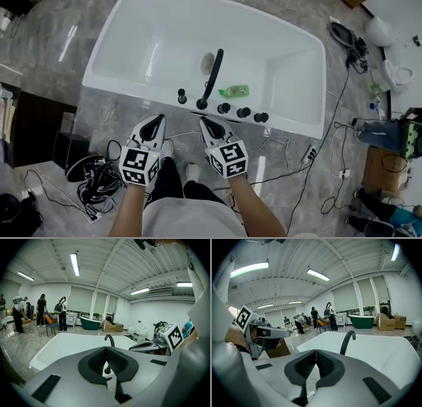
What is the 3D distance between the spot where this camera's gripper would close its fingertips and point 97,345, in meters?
0.910

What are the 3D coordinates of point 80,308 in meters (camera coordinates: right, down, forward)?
(-1.605, -0.902, 2.920)

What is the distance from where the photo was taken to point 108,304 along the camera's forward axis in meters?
3.340

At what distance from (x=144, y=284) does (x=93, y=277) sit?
2.466m

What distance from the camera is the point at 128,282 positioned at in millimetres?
1901

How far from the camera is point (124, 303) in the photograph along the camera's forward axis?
364.7 cm

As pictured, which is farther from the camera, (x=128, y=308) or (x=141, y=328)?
(x=128, y=308)

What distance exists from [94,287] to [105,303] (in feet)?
4.159

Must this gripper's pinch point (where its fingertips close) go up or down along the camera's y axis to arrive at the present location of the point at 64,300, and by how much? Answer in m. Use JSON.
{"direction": "up", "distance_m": 1.000}

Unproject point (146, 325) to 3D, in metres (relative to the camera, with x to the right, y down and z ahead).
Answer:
(2.597, 0.174, 2.655)

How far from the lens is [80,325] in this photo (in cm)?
296.7

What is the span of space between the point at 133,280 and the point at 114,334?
2.894 metres

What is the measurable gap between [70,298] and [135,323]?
15.779ft

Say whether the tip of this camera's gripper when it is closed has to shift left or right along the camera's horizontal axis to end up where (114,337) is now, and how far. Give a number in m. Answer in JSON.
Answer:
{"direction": "right", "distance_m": 0.192}

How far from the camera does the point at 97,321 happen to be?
9.883 ft

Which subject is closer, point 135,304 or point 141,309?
point 141,309

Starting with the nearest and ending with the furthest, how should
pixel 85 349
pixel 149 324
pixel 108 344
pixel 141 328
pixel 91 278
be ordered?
pixel 85 349, pixel 108 344, pixel 91 278, pixel 149 324, pixel 141 328

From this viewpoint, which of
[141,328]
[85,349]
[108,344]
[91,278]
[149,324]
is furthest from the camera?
[141,328]

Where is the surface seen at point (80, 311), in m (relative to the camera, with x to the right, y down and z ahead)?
(-1.597, -0.760, 2.966)

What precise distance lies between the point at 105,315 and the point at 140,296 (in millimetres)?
2876

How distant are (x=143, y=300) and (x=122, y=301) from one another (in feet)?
4.949

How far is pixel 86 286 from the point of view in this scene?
101.95 inches

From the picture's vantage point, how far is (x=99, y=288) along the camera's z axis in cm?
286.7

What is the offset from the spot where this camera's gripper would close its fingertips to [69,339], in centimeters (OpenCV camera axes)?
(-62.5, 23.4, 62.1)

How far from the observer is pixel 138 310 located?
325.8 centimetres

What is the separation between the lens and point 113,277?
5.928 ft

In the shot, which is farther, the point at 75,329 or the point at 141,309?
the point at 141,309
